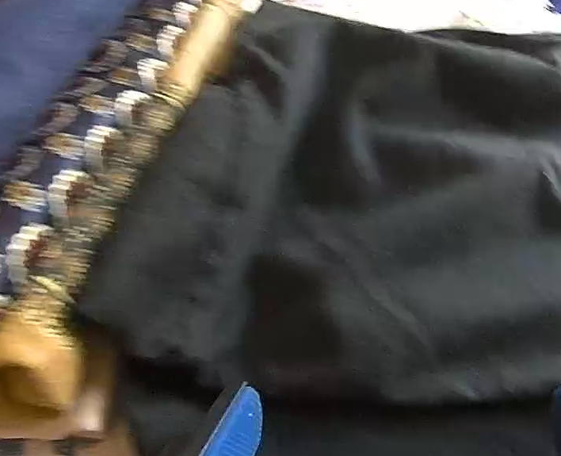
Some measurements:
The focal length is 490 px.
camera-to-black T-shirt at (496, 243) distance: 15 cm.
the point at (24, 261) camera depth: 9 cm.
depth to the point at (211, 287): 13 cm.
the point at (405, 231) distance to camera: 15 cm.
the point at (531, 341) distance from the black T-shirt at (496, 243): 4 cm.
